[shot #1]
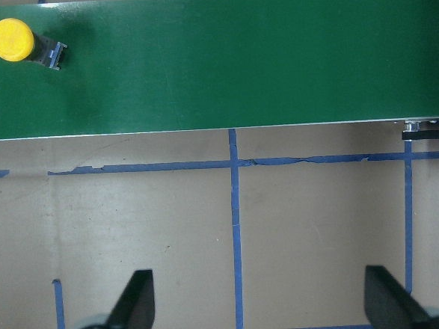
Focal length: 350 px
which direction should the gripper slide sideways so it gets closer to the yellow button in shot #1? Left.
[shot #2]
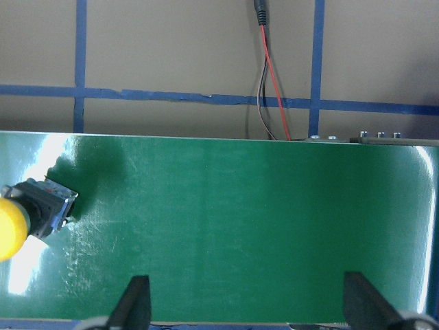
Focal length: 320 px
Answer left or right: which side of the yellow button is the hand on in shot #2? Right.
